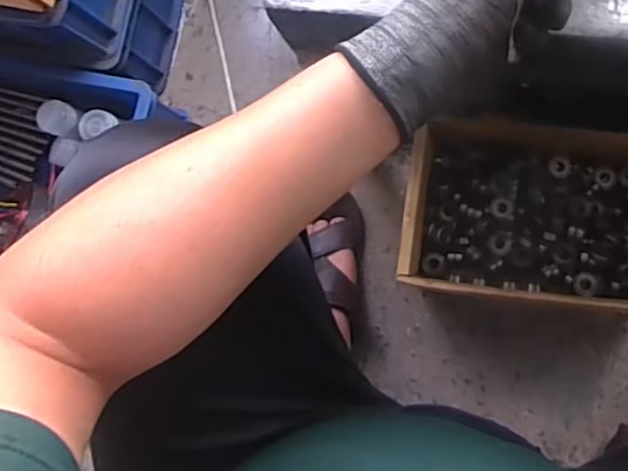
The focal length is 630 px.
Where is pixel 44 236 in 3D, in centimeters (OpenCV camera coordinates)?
(-13.7, -0.1, 34.7)

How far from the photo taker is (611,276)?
0.761 meters

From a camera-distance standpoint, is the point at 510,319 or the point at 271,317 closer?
the point at 271,317

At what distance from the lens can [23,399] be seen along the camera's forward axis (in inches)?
12.48

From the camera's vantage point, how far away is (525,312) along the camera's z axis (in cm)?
84.4

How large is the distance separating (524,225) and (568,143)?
0.398 feet

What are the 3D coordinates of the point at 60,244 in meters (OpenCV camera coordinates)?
(-0.126, 0.003, 0.342)

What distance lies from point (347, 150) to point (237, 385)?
228 mm

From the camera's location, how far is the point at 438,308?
874mm

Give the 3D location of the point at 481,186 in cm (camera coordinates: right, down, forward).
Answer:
(22.3, -6.4, 80.3)

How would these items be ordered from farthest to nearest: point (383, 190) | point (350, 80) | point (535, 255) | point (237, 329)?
point (383, 190) > point (535, 255) > point (237, 329) > point (350, 80)

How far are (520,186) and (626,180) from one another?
0.140 m

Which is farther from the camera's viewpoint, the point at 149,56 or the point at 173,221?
the point at 149,56

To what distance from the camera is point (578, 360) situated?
836 mm

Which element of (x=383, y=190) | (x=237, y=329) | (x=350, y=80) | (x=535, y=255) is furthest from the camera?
(x=383, y=190)

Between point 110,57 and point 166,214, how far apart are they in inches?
22.42

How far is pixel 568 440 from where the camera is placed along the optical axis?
83.8cm

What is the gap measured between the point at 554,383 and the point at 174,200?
67.9cm

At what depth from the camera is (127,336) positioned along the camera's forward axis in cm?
35.0

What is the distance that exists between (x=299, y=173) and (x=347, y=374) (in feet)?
0.787

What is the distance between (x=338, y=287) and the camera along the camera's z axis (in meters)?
0.855

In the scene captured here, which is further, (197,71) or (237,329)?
(197,71)

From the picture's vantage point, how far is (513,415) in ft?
2.788
